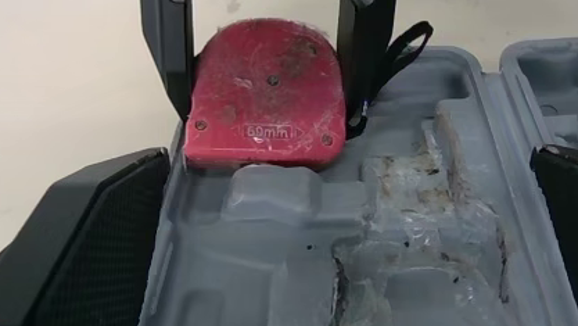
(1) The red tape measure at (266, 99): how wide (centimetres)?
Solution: 5.5 centimetres, roughly.
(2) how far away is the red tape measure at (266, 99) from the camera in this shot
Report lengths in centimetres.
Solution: The red tape measure at (266, 99) sits about 19.9 centimetres away.
